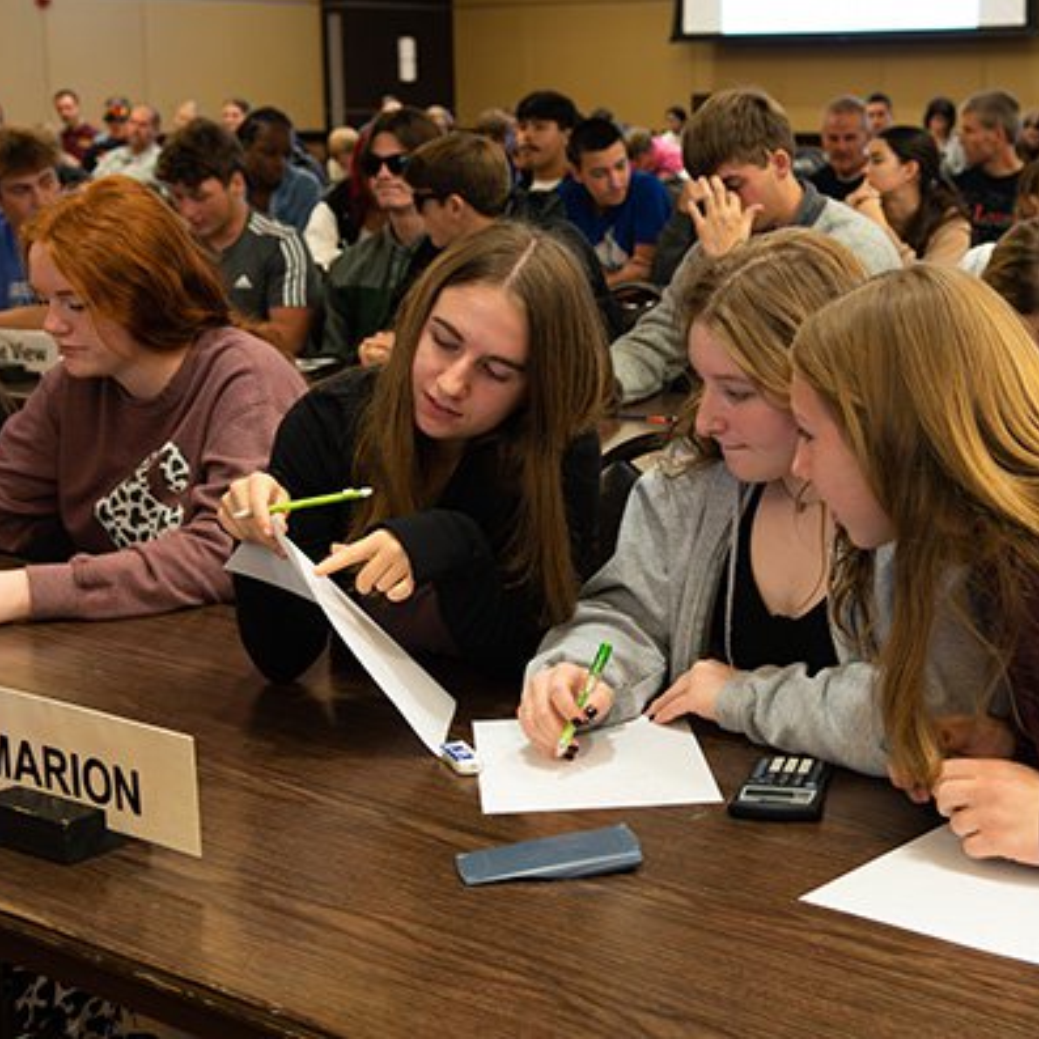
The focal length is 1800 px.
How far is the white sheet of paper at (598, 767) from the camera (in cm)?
171.0
